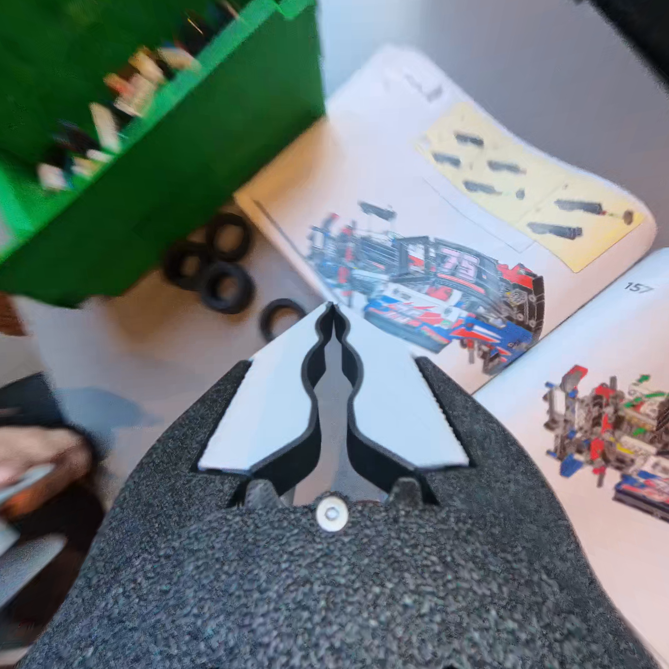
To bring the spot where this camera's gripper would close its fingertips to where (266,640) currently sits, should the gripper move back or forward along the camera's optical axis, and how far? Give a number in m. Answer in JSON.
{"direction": "back", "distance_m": 0.115}

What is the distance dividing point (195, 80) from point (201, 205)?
0.097 meters

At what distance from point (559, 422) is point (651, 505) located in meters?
0.090

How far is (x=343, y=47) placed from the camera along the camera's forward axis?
0.257m

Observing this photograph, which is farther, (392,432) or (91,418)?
(91,418)

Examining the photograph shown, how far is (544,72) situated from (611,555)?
0.364 meters

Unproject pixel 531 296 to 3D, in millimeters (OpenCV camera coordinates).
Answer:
(128, -25, 183)

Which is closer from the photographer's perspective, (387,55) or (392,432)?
(392,432)

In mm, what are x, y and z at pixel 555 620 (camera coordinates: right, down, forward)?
(32, 41, 40)

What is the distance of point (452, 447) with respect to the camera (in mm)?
68

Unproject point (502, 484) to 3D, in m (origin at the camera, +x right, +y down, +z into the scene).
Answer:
(0.036, 0.032, 0.060)

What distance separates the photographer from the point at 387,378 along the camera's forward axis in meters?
0.089

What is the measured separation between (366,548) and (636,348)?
0.712ft

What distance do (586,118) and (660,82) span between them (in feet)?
0.192

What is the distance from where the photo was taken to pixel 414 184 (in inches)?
8.77

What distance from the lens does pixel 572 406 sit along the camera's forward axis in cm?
17.5

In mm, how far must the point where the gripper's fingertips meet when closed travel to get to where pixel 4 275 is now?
219

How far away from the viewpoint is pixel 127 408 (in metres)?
0.266

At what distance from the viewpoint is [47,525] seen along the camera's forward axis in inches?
10.15

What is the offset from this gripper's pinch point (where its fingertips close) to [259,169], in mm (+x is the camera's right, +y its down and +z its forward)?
(-67, -134, 100)

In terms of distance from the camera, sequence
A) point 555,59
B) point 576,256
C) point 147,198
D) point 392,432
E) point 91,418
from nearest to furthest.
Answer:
point 392,432 < point 576,256 < point 147,198 < point 555,59 < point 91,418

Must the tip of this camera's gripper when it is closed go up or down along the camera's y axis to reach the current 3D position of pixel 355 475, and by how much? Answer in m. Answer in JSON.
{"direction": "down", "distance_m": 0.128}

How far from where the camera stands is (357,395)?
0.082 metres

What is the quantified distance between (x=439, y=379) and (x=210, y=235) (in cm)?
24.1

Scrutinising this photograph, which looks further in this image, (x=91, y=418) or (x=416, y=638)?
(x=91, y=418)

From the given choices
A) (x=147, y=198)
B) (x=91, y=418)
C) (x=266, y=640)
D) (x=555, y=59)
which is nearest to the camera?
(x=266, y=640)

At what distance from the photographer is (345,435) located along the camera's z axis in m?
0.231
